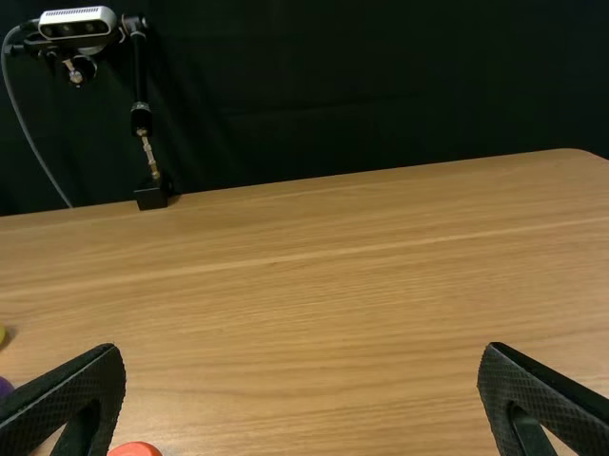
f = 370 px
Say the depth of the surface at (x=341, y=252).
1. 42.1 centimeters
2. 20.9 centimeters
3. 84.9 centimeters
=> 1. 42.1 centimeters
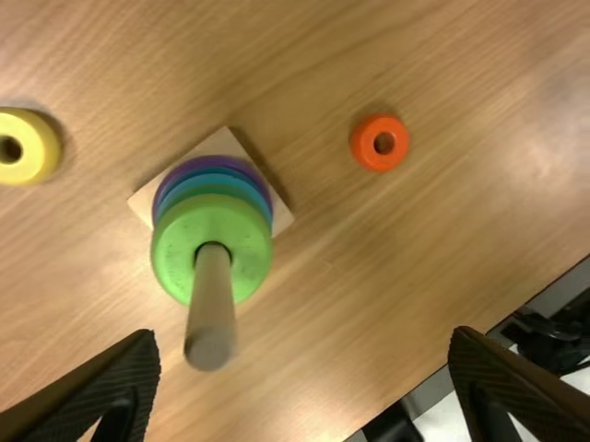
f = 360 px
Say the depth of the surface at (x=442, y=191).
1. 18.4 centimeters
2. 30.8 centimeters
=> 2. 30.8 centimeters
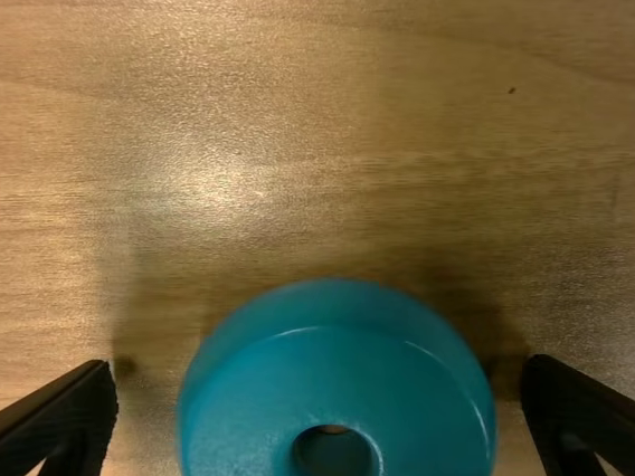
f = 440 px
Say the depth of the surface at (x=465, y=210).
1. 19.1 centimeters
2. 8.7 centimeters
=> 2. 8.7 centimeters
